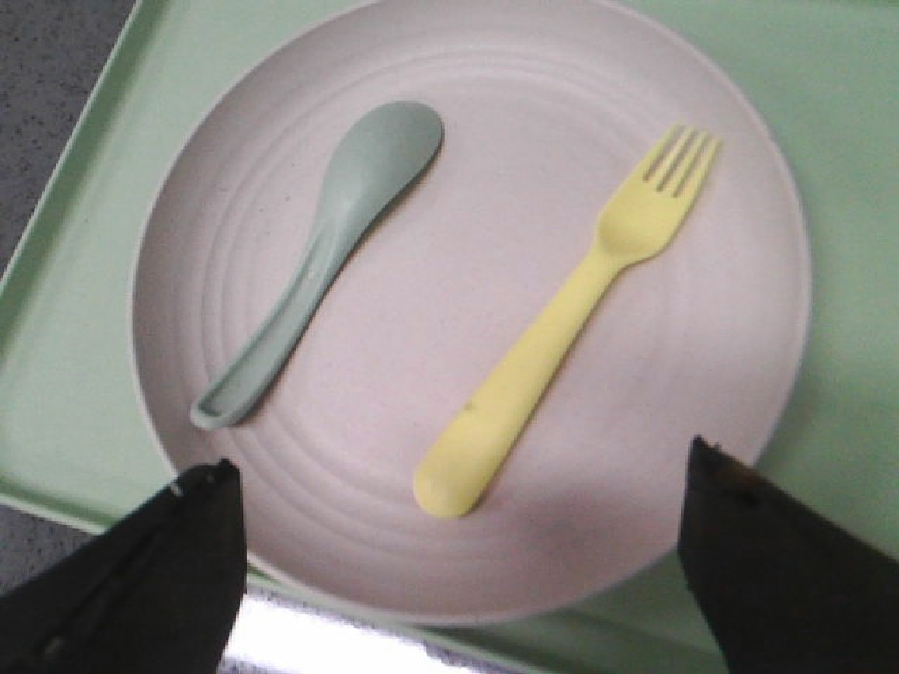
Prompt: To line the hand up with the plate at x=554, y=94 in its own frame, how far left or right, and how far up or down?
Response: right: 38 millimeters, up: 58 millimeters

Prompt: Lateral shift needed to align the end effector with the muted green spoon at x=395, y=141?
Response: left: 23 millimeters

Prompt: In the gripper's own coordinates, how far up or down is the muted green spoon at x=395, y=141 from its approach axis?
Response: up: 43 millimeters

